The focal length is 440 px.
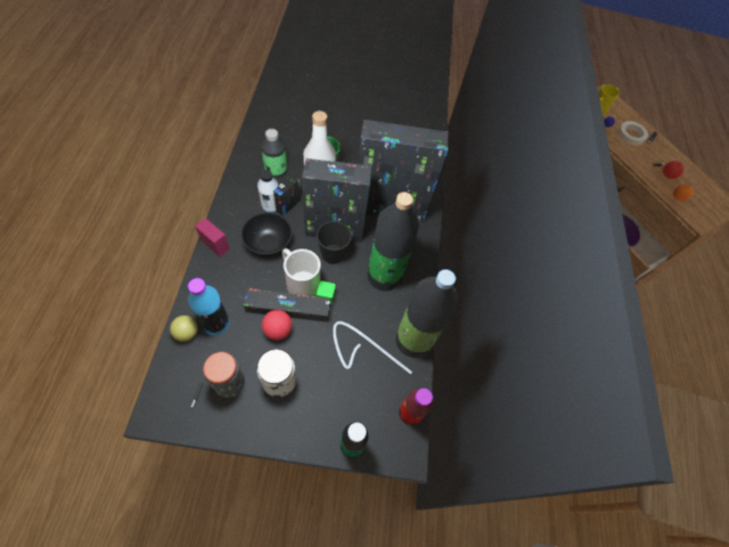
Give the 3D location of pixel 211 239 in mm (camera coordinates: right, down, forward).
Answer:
(-365, -80, 1060)

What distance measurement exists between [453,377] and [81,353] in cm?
154.3

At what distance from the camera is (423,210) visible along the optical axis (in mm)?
1179

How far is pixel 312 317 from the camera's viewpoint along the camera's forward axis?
1.04 metres

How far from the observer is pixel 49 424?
1729mm

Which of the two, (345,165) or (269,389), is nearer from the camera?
(269,389)

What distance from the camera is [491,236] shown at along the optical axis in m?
1.26

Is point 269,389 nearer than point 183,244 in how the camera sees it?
Yes

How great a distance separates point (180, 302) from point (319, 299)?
1.078 feet

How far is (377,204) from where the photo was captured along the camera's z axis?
1.18 m

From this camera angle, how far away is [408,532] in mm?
1658

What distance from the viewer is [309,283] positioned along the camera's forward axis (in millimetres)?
1009

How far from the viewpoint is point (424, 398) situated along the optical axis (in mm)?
841

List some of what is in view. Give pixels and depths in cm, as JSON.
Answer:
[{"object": "ball", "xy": [277, 325], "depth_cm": 97.5}, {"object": "box", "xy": [287, 304], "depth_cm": 102.8}, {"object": "jar", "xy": [277, 373], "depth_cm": 88.2}, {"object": "bottle", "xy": [275, 154], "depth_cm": 117.3}]

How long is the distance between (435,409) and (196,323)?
0.97m

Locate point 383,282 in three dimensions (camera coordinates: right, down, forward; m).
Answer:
(0.045, 0.021, 1.070)

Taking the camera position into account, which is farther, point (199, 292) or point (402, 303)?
point (402, 303)

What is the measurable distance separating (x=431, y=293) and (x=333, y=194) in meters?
0.35
